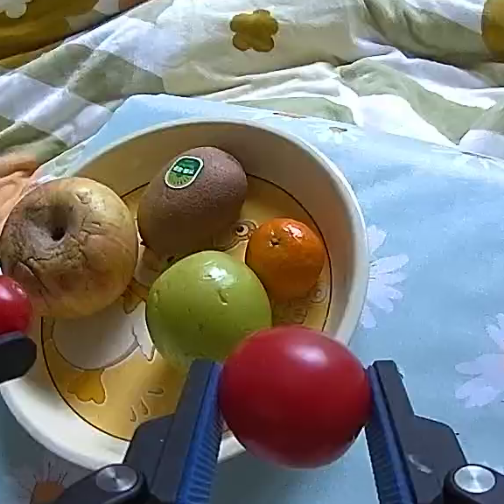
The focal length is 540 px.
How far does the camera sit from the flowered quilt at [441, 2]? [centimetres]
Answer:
Looks like 62.0 cm.
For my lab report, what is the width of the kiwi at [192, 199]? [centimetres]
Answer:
Looks like 6.4 cm.
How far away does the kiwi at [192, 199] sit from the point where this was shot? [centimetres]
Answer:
It's about 26.6 cm away.
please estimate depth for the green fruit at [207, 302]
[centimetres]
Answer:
Its depth is about 21.1 cm.
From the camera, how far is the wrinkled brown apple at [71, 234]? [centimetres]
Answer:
I'd say 23.7 cm.
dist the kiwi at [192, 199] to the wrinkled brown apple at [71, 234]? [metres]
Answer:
I'd say 0.063 m.
